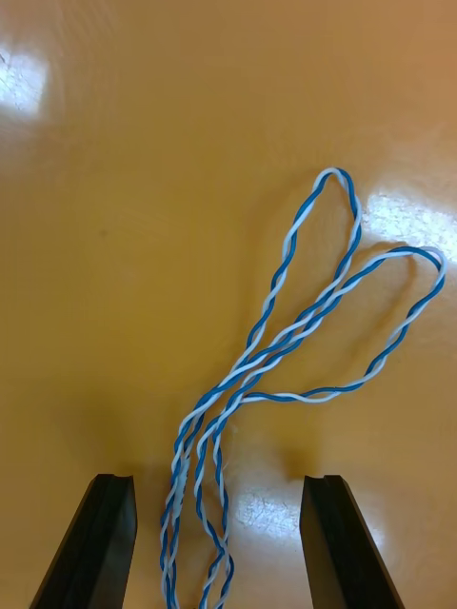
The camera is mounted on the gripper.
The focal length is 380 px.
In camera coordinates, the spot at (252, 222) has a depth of 92 mm.
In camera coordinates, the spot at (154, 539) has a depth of 116 mm.
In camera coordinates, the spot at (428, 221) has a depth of 93 mm.
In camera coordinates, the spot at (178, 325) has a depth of 98 mm.
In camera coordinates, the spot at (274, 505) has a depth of 114 mm.
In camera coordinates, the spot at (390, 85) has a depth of 85 mm.
